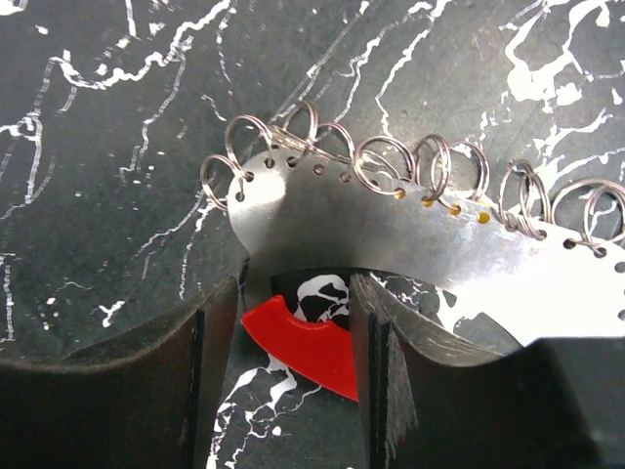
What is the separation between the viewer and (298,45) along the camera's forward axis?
0.478ft

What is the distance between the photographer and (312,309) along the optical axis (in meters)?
0.157

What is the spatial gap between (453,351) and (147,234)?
13.7cm

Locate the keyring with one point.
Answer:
(400, 231)

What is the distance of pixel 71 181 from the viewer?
16.8cm

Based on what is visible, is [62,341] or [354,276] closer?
[354,276]

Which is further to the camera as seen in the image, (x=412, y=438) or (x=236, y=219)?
(x=236, y=219)

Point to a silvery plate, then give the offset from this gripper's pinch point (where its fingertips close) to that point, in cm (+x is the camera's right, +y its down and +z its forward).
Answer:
(371, 229), offset (3.0, -2.0, -0.6)

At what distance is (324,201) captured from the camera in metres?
0.144

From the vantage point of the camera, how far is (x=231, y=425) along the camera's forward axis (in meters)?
0.170

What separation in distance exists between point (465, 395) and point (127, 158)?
159 mm

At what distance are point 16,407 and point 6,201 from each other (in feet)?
0.585

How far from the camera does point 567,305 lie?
0.138 metres

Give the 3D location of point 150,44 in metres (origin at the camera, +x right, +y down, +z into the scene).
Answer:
(-0.066, -0.079, 0.155)

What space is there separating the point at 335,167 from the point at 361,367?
2.75 inches

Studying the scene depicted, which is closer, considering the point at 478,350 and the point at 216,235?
the point at 478,350

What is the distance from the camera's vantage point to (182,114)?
0.156 metres

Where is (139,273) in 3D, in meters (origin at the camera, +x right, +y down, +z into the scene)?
(-0.076, 0.015, 0.168)

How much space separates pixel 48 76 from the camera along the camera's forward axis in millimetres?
164
